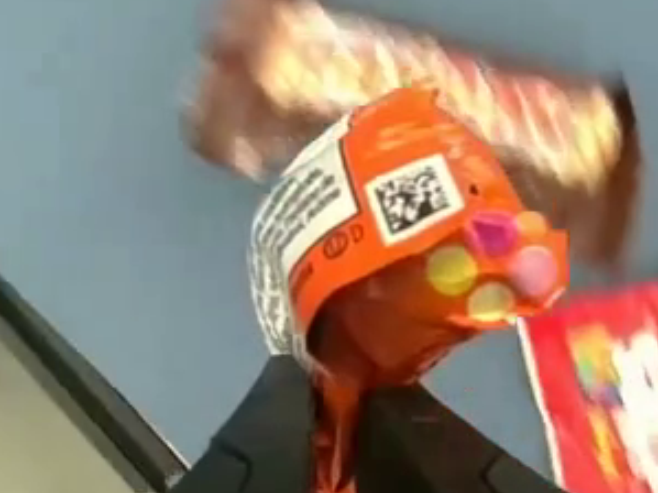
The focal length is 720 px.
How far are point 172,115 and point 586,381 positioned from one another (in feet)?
0.387

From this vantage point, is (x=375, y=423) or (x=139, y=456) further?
(x=139, y=456)

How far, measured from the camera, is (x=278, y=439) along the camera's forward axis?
75 millimetres

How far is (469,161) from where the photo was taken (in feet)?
0.271

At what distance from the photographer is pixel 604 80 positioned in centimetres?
15.9

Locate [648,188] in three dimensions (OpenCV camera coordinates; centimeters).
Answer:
(7.1, -1.3, 16.5)

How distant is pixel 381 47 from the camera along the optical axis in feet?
0.471

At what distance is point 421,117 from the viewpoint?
8.8 centimetres

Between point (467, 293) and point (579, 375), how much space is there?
0.110m

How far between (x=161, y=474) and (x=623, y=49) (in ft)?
0.538

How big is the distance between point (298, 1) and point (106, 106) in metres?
0.058

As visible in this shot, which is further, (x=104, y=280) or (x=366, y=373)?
(x=104, y=280)

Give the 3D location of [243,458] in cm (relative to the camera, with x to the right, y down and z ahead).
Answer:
(-0.9, 2.1, 7.0)

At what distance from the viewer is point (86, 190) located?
180 mm

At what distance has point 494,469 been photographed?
0.071m

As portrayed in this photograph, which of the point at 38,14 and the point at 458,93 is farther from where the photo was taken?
the point at 38,14

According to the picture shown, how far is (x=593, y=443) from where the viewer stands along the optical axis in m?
0.177

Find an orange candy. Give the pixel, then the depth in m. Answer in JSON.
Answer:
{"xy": [406, 238], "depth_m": 0.078}
